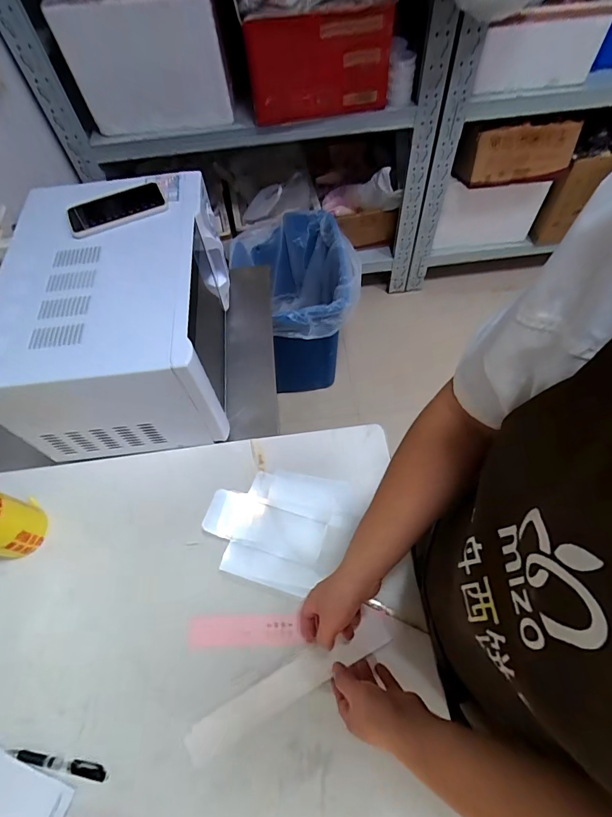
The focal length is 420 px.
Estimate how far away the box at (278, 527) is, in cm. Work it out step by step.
Edge pixels: (202, 528), (354, 528)
Real size ≈ 24.7 cm
Size in the image = 354 - 202 = 152 px
Depth = focal length * real size / size in the image = 420 * 24.7 / 152 = 68.2 cm
